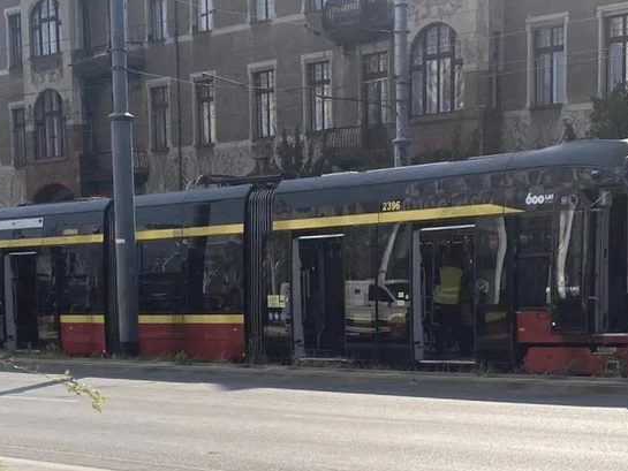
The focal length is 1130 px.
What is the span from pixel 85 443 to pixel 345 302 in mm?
8531

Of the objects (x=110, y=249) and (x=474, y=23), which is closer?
(x=110, y=249)

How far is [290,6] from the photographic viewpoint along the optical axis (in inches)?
1541

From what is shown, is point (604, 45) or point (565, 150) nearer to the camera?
point (565, 150)

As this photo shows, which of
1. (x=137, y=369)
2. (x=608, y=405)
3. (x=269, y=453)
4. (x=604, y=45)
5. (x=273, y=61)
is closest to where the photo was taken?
(x=269, y=453)

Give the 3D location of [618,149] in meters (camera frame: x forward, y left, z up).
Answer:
(16.87, -4.39, 1.24)

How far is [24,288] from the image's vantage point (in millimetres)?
26308

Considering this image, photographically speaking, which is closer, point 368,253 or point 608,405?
point 608,405

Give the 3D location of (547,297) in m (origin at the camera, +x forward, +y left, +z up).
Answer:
(17.55, -3.55, -0.96)

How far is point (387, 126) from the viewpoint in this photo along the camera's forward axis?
35566mm

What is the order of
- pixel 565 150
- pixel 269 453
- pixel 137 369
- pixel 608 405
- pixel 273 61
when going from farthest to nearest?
pixel 273 61
pixel 137 369
pixel 565 150
pixel 608 405
pixel 269 453

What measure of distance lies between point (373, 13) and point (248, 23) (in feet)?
20.1

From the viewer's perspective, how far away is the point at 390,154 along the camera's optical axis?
1389 inches

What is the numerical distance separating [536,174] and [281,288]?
5863mm

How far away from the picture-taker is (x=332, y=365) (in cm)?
2081

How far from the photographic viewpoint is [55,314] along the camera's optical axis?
25.9 metres

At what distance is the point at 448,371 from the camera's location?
1911cm

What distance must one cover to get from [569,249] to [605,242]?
574 millimetres

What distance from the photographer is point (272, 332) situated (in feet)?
71.1

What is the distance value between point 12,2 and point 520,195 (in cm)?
3512

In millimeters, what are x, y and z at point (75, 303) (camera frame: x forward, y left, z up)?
(25505, 5453, -1550)

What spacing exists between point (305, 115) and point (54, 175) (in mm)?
12504

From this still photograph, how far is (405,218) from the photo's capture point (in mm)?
19411
